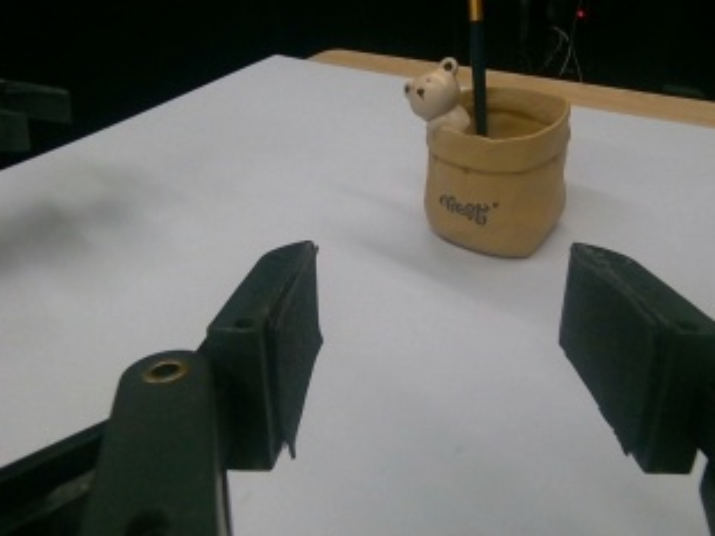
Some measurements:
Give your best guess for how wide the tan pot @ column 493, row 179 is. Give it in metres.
0.072 metres

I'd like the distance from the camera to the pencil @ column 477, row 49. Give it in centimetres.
28.3 centimetres

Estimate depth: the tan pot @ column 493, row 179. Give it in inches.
10.2 inches

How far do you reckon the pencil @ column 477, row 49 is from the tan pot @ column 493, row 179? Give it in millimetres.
83 millimetres

